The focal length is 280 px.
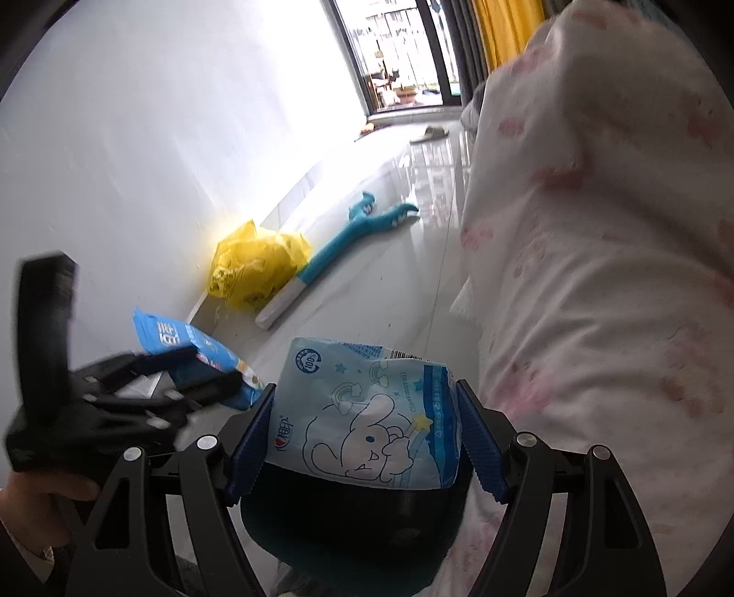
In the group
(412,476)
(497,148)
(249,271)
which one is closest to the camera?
(412,476)

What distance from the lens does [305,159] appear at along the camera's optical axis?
1.25 meters

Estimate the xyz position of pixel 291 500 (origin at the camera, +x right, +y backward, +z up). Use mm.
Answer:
(-106, -323, -270)

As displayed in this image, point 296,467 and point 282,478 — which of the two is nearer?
point 296,467

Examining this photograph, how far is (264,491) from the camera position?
27.5 cm

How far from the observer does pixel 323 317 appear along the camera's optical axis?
0.76 m

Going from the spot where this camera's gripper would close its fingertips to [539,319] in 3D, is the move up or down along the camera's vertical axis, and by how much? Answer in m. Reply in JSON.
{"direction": "up", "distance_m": 0.031}

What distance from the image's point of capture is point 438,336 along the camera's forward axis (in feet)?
2.06

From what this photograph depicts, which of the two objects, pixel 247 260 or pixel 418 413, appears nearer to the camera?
pixel 418 413

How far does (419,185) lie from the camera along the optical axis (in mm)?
1057

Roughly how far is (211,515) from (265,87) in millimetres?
1393

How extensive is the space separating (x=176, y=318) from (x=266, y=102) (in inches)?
37.78

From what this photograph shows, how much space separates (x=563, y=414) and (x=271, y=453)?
0.13 m

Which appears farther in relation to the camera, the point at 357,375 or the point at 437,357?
the point at 437,357

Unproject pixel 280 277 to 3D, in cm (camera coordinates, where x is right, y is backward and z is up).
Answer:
(-26.0, -82.2, 9.9)

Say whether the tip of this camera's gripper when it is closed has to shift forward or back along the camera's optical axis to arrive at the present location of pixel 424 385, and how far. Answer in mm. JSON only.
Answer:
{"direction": "back", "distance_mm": 18}

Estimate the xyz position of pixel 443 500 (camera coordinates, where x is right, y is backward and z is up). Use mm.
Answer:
(132, -391, -326)

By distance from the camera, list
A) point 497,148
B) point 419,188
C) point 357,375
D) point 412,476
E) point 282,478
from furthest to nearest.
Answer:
point 419,188 > point 282,478 > point 497,148 > point 357,375 > point 412,476

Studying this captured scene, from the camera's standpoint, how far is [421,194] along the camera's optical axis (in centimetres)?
101.4

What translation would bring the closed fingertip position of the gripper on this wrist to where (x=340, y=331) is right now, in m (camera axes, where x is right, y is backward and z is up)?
(-0.068, -0.589, -0.018)

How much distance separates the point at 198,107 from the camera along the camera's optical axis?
650 mm

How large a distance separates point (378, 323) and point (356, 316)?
0.213 ft

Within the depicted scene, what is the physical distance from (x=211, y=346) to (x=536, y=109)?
0.68 m

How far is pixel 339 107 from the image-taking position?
1.45 meters

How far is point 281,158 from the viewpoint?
108.7cm

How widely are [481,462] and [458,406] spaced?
3.0 cm

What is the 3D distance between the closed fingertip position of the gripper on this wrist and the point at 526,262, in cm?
15.2
